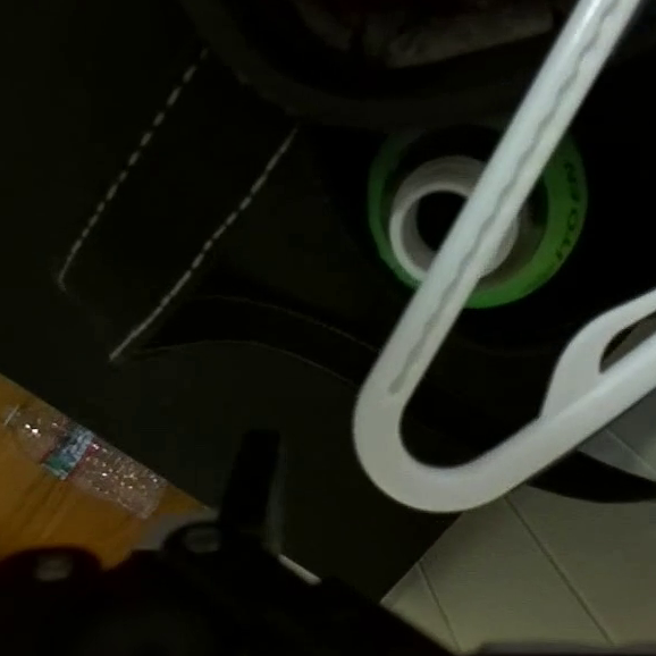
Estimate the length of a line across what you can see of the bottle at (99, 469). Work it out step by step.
Actual size ≈ 19.8 cm
Endpoints: (7, 415), (157, 503)
Size in pixels = sqrt((157 - 7)^2 + (503 - 415)^2) = 174 px
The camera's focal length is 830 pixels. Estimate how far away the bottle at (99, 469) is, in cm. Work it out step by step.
Distance = focal length * actual size / size in pixels = 830 * 19.8 / 174 = 94.4 cm
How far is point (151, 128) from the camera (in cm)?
18.6
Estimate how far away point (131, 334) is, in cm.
24.1
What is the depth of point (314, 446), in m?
0.529
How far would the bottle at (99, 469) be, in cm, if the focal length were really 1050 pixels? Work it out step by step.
Distance = focal length * actual size / size in pixels = 1050 * 19.8 / 174 = 119.5 cm
